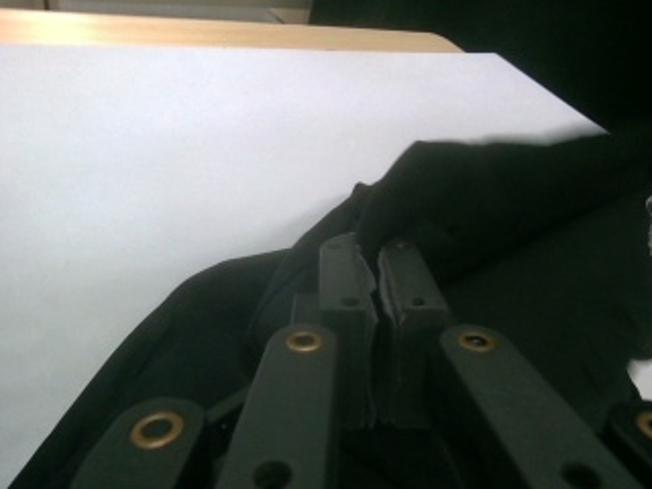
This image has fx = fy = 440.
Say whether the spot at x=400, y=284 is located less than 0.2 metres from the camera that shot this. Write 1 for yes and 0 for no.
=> 1
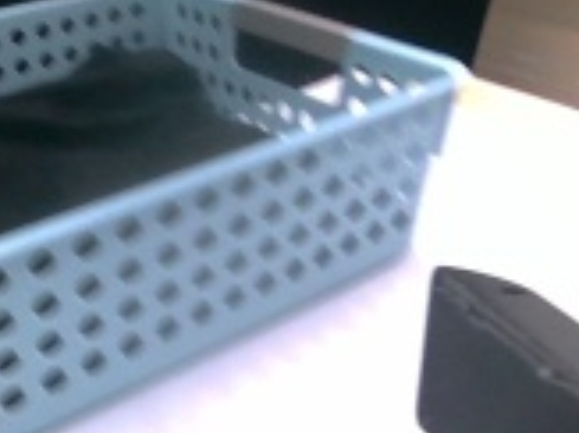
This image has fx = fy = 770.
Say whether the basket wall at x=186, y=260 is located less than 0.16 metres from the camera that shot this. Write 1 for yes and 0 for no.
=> 0
